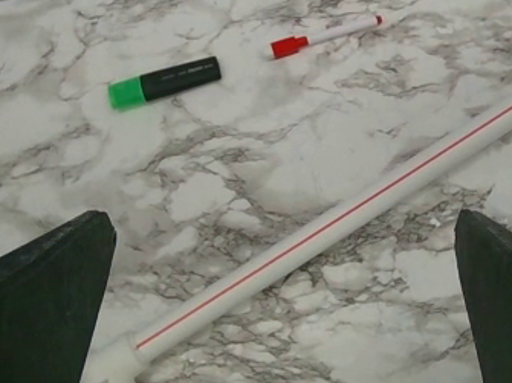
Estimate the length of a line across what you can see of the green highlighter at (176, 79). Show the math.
True span ~ 10.5 cm
Edge pixels: (109, 99), (219, 67)
Span in the image = sqrt((219 - 109)**2 + (99 - 67)**2) = 115 px
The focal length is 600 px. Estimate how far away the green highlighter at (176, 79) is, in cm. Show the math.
Depth = focal length * true span / span in the image = 600 * 10.5 / 115 = 54.8 cm
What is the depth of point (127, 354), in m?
0.449
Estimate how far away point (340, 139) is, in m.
0.521
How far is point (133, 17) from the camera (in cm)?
59.5
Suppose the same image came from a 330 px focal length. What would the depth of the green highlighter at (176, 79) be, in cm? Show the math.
Depth = focal length * true span / span in the image = 330 * 10.5 / 115 = 30.1 cm
